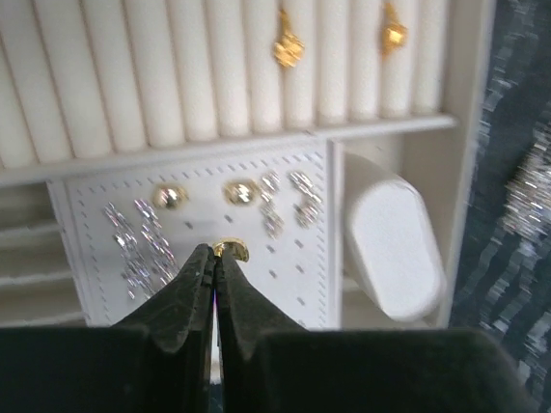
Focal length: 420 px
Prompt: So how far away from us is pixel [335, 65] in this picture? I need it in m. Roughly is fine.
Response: 0.16

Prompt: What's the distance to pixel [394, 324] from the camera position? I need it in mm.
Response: 206

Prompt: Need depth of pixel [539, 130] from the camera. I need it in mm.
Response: 289

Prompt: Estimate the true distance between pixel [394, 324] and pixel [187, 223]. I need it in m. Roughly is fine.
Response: 0.11

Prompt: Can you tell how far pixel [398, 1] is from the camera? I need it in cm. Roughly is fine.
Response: 16

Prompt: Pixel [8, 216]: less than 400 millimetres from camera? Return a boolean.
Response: true

